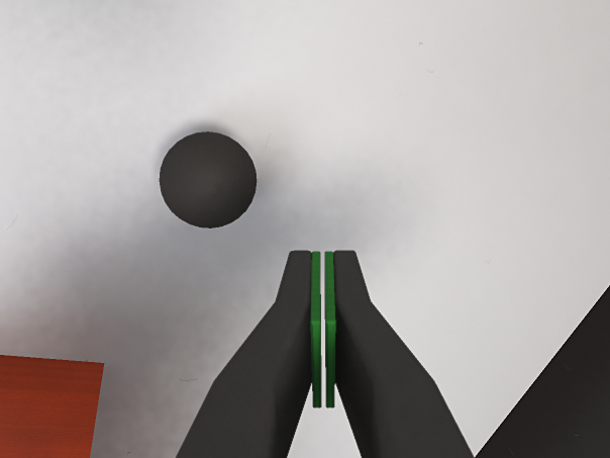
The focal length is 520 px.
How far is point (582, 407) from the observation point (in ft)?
0.88

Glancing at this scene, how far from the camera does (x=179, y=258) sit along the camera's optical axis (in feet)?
0.63

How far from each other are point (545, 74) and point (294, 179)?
0.11m

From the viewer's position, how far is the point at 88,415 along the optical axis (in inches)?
6.51

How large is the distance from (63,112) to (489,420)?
0.23 metres

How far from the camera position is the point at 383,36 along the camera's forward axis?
187mm

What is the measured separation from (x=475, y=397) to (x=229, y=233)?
0.486ft

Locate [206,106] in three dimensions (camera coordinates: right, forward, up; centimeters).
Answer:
(-3.4, 17.8, 4.2)

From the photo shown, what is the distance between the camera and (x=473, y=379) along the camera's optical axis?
248 millimetres

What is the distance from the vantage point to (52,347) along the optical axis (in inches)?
7.42

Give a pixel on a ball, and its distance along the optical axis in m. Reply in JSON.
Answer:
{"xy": [207, 180], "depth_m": 0.155}

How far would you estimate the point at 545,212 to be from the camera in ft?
0.76

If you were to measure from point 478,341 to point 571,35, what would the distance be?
0.14 m

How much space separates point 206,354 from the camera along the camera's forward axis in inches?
8.11

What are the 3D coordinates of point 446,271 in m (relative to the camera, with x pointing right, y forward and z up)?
(0.061, 0.225, -0.018)
